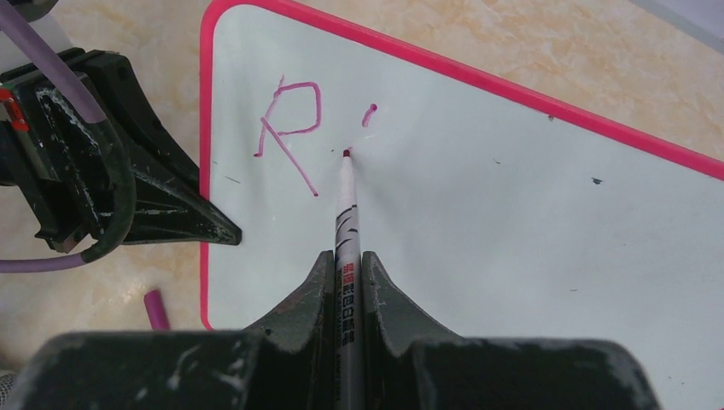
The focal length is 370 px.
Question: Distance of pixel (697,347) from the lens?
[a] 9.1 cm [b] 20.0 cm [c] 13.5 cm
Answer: [b] 20.0 cm

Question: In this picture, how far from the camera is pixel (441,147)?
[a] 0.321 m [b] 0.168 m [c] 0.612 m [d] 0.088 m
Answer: [b] 0.168 m

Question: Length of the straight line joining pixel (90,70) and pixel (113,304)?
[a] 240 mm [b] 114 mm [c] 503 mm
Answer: [a] 240 mm

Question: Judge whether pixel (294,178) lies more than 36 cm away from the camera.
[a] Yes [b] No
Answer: [b] No

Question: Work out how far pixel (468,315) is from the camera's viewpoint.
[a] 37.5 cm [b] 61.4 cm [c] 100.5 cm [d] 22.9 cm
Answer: [d] 22.9 cm

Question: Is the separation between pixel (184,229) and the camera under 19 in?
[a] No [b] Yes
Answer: [b] Yes

